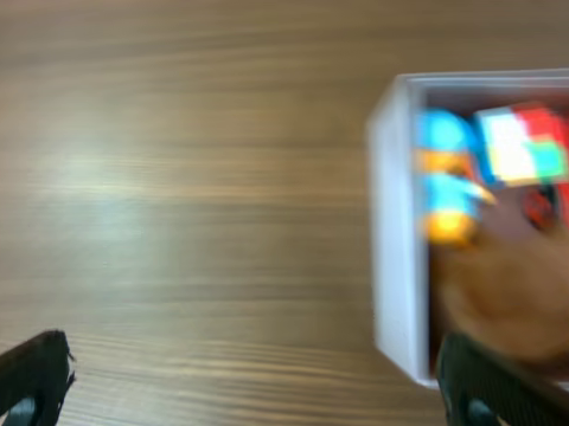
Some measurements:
Question: How far must the end effector move forward until its tips are level with the container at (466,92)?
Answer: Still 20.1 centimeters.

Question: How far must the end effector travel sideways and vertically to aim directly at the container?
Answer: 14.4 centimeters right and 3.2 centimeters up in the end effector's frame.

